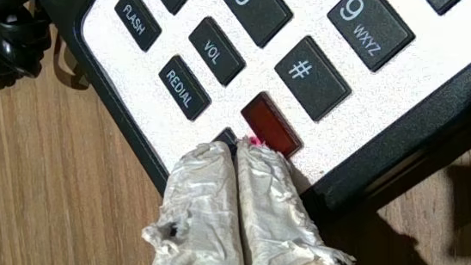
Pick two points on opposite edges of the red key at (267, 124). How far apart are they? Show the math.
True size ≈ 1.5 cm
Edges: (251, 101), (291, 156)
Size in pixels = √((291 − 251)² + (156 − 101)²) = 68 px
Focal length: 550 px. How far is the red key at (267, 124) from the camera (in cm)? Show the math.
Distance from the camera = focal length × true size ÷ size in pixels = 550 × 1.5 ÷ 68 = 12.1 cm
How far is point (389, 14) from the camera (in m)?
0.10
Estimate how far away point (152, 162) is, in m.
0.14
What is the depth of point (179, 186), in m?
0.11
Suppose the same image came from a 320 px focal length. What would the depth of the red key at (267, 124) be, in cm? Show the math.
Distance from the camera = focal length × true size ÷ size in pixels = 320 × 1.5 ÷ 68 = 7.1 cm
